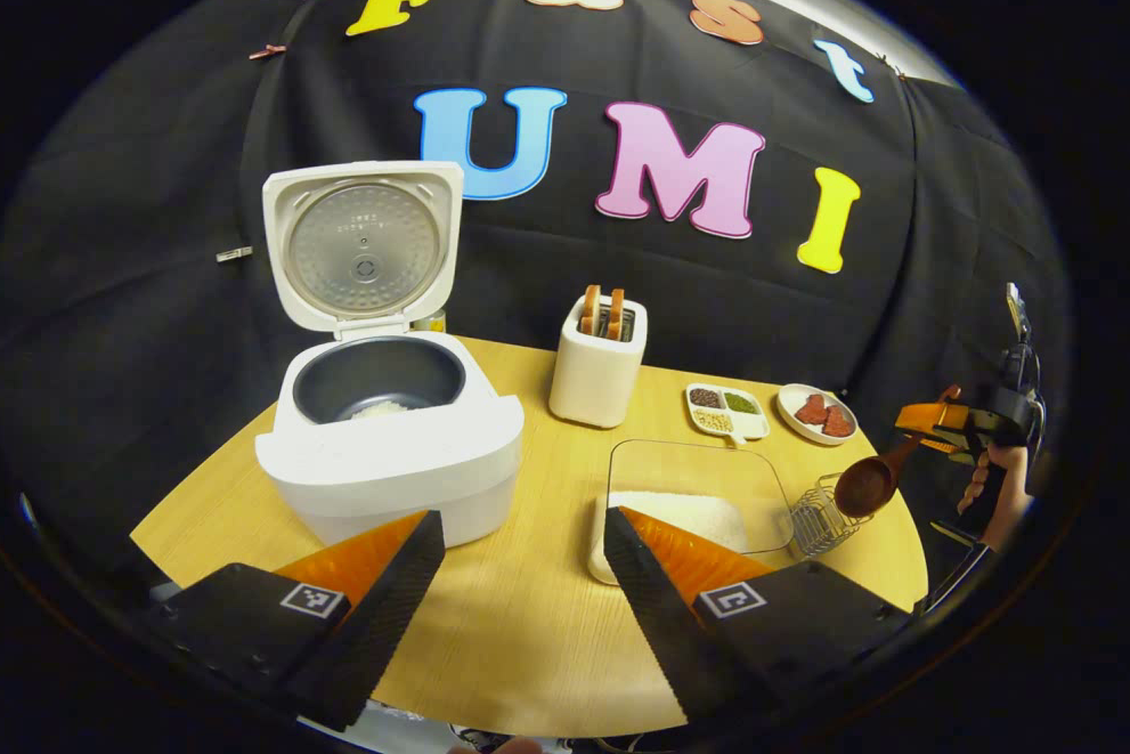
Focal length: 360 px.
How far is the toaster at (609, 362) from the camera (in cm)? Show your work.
Real size ≈ 11.5 cm
Edges: (557, 351), (639, 369)
Size in pixels = √((639 - 557)² + (369 - 351)²) = 84 px
Distance from the camera = focal length · real size / size in pixels = 360 · 11.5 / 84 = 49.3 cm
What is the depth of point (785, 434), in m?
0.51
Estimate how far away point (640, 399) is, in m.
0.60
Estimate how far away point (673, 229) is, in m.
0.64
